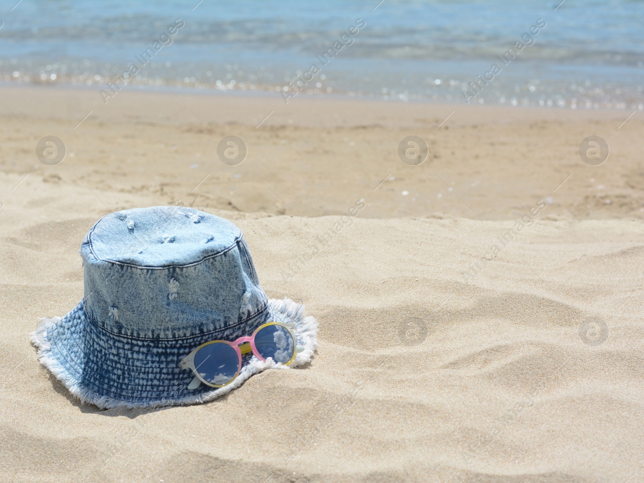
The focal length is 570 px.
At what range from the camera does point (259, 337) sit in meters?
2.61

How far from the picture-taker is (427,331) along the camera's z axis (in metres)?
2.98

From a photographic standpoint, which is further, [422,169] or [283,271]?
[422,169]

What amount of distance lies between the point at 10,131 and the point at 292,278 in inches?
203

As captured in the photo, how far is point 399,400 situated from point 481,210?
2845mm

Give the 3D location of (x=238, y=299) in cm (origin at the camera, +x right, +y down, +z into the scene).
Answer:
(-37, 25, 252)

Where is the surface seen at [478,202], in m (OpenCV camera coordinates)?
(1.38, -0.34, 5.08)

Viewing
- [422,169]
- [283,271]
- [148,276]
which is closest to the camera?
[148,276]

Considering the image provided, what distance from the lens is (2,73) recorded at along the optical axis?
31.8ft

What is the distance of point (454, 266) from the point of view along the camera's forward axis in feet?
11.7

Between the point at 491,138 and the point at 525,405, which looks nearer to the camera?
the point at 525,405

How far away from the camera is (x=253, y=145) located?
637 centimetres

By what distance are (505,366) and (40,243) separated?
3.05 m

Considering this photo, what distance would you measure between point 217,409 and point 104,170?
12.9 ft

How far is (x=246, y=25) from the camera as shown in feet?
40.4

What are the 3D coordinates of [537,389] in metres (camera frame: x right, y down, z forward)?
(0.95, 0.66, 2.53)

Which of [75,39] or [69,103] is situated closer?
[69,103]

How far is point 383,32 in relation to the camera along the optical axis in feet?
38.2

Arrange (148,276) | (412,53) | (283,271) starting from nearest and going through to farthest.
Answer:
(148,276), (283,271), (412,53)

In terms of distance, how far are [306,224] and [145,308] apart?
195cm

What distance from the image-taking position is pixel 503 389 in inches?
99.6

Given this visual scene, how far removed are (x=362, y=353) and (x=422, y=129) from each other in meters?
4.66

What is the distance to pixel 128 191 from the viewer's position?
16.7 feet
